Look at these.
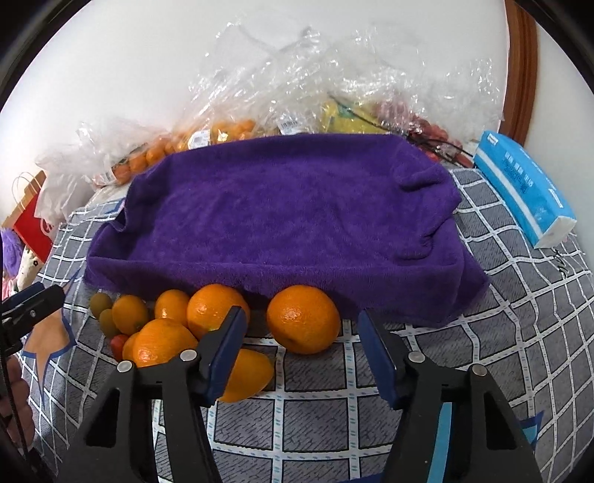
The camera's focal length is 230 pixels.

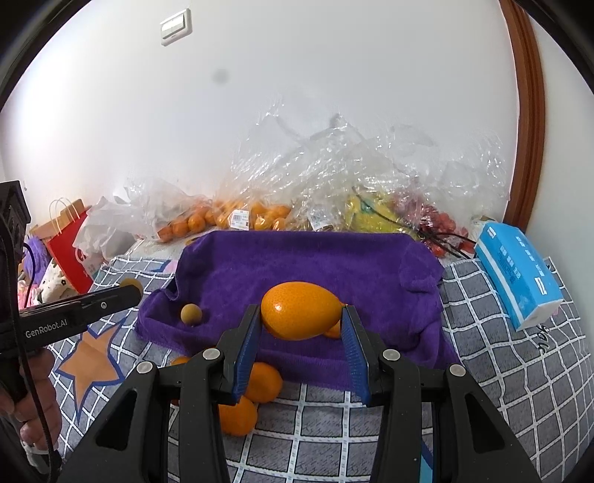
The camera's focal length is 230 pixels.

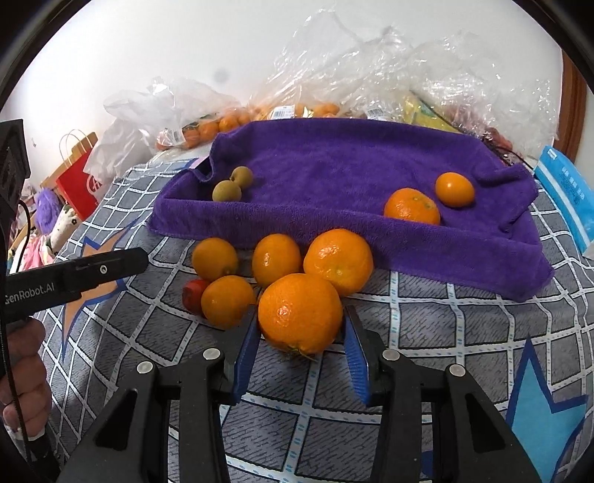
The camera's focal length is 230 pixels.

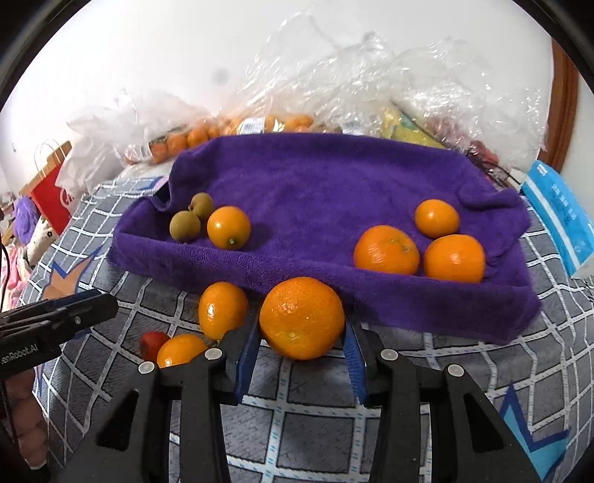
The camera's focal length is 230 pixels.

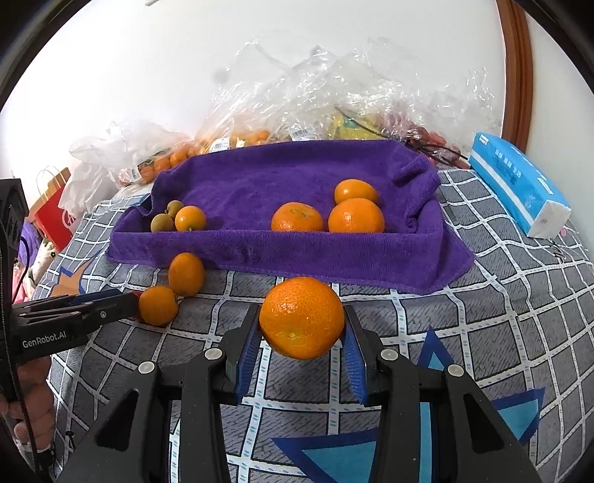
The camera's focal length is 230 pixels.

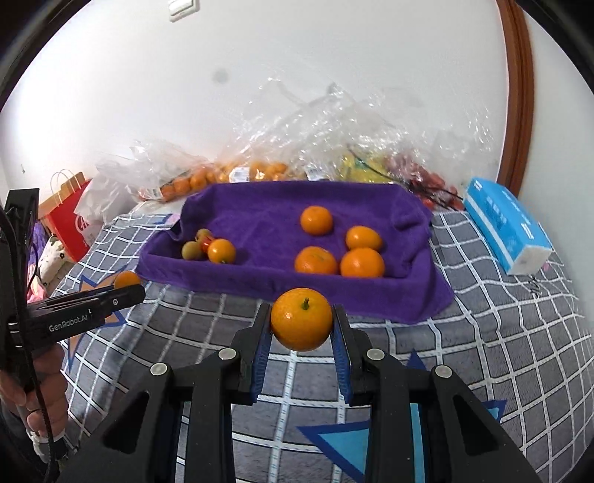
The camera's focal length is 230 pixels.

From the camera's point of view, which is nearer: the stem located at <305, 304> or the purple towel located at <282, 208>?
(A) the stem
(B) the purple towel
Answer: A
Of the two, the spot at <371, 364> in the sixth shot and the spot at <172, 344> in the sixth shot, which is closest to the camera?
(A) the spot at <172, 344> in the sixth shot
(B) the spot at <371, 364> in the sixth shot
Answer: B
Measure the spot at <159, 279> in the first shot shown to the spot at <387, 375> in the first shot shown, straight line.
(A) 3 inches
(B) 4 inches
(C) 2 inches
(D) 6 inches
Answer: D
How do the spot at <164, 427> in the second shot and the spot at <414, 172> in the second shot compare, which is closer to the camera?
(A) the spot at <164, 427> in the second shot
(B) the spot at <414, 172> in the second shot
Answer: A
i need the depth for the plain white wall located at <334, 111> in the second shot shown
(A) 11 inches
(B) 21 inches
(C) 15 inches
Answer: C
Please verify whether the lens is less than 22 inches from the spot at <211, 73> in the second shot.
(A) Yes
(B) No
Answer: A
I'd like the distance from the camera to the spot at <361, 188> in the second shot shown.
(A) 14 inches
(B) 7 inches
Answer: A
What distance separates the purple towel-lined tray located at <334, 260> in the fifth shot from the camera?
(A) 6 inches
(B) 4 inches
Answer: A
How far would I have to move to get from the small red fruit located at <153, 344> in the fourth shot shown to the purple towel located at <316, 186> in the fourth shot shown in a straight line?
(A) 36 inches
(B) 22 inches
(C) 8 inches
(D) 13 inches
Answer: C
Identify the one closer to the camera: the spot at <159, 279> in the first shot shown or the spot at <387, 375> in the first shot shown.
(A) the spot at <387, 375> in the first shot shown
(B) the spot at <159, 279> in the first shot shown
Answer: A
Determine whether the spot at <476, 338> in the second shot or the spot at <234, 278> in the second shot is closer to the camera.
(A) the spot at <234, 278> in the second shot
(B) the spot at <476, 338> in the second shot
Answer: B
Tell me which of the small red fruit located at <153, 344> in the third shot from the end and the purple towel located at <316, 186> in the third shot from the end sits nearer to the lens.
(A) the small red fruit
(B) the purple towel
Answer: A
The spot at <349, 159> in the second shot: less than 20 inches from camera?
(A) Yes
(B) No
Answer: A
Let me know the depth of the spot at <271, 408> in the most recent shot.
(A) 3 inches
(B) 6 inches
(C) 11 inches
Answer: B
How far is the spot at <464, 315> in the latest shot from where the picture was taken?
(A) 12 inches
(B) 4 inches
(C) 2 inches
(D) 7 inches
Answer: D
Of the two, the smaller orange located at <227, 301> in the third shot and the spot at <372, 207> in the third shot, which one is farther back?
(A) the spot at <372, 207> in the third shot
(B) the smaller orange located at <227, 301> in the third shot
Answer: A
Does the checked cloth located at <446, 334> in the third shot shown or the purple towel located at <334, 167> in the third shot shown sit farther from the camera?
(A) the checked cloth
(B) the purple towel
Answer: B
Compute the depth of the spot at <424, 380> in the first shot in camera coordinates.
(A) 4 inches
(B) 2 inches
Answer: B
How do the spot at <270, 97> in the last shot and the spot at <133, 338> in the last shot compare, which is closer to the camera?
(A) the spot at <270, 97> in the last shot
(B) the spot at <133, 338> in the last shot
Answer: B
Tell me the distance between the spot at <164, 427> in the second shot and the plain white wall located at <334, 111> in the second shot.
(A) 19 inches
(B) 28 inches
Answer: A
